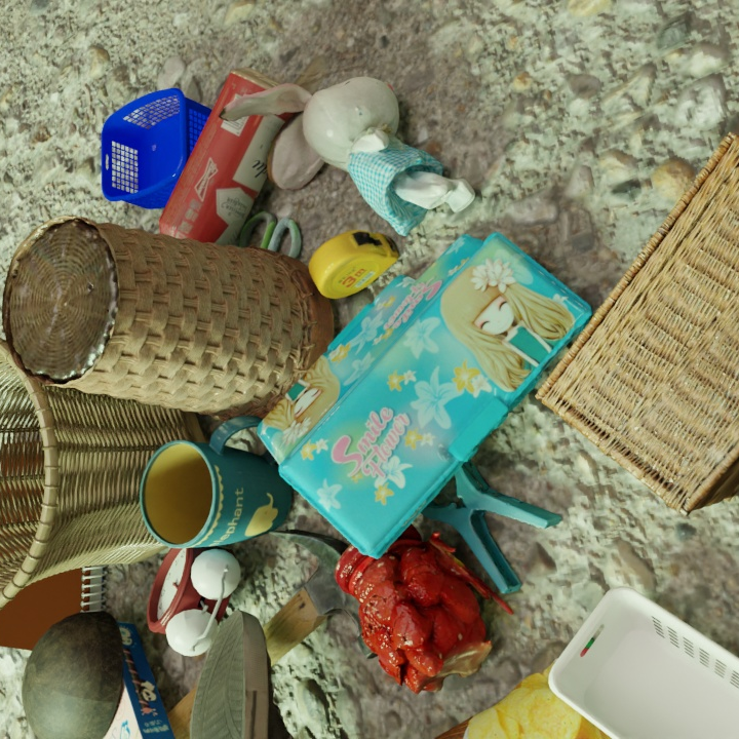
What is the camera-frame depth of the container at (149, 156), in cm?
88.7
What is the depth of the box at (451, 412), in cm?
67.3
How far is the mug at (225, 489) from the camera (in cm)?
76.2
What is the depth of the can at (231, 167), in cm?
82.4
